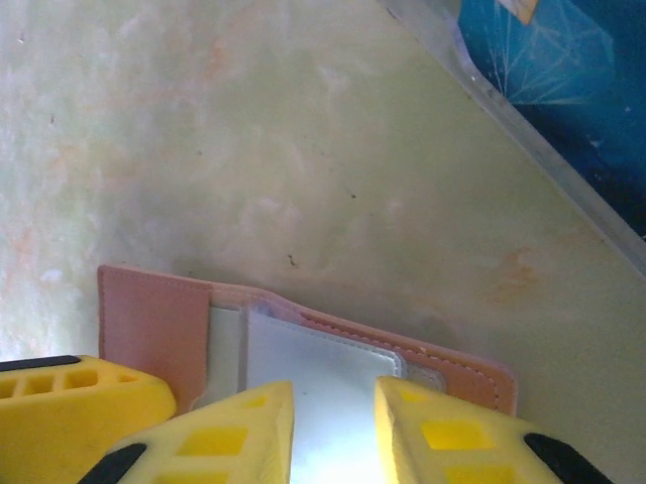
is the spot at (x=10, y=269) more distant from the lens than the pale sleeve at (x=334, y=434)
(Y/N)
Y
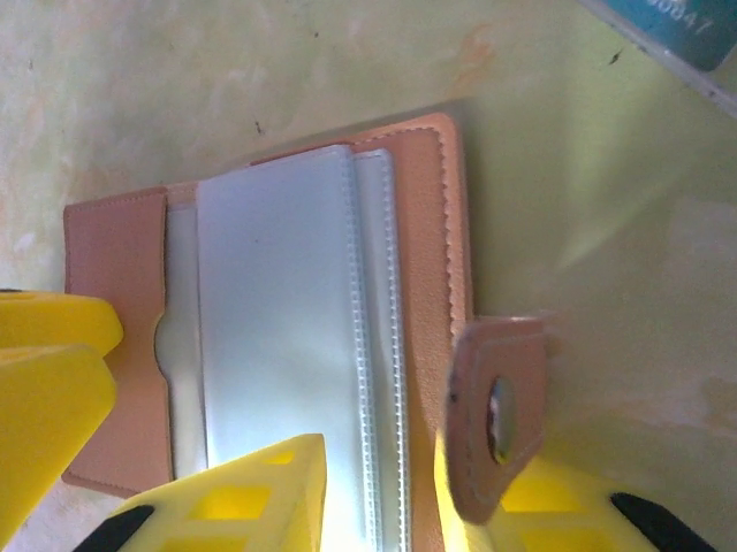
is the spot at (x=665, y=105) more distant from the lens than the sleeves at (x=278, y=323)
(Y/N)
N
